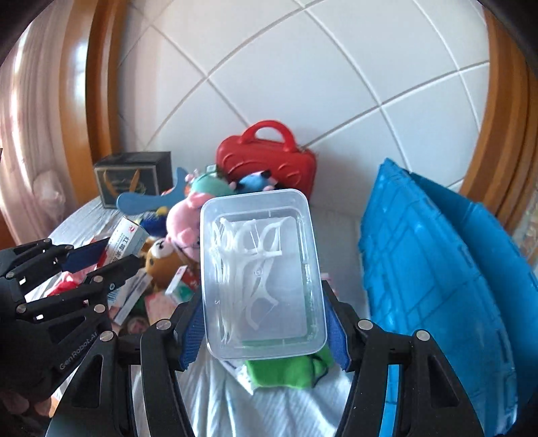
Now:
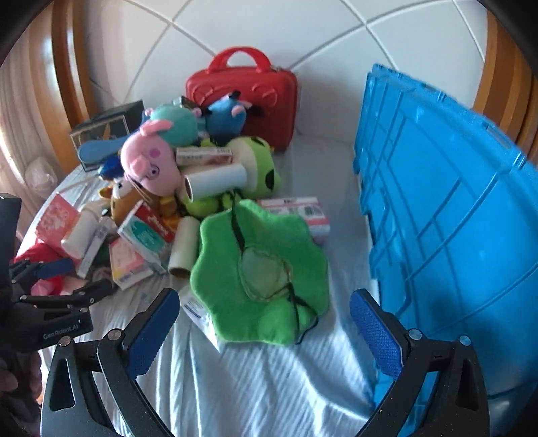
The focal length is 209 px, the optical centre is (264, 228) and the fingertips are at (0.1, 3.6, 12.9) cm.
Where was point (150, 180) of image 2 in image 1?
[194, 249]
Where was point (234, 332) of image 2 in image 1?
[266, 379]
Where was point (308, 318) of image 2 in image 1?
[321, 368]
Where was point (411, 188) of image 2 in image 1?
[406, 280]
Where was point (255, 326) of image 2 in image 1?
[282, 373]
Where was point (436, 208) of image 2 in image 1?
[419, 299]
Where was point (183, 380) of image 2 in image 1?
[219, 418]
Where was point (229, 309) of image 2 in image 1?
[261, 360]
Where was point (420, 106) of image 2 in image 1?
[420, 221]
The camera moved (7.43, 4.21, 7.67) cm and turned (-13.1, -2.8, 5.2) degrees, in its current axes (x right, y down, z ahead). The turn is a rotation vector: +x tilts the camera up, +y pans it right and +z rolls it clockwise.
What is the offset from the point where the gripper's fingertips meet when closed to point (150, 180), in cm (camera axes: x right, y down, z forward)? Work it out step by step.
In image 1: (194, 249)
Lens distortion: too large to triangulate
Depth ≈ 28.6 cm
Right of the camera ≈ -17.8 cm
Down from the camera ≈ -7.5 cm
From the fingertips = (right, down, depth) - fingertips = (-17.8, -7.5, 28.6) - (0.1, 3.6, 12.9) = (-17.9, -11.1, 15.7) cm
Is that point where the fingertips would close? no
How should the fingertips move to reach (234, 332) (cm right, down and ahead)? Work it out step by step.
In image 1: (266, 379)
Lens distortion: too large to triangulate
Depth ≈ 23.9 cm
Right of the camera ≈ -3.8 cm
Down from the camera ≈ 13.3 cm
From the fingertips = (right, down, depth) - fingertips = (-3.8, 13.3, 23.9) - (0.1, 3.6, 12.9) = (-3.9, 9.7, 11.0) cm
Is that point where the fingertips would close? no
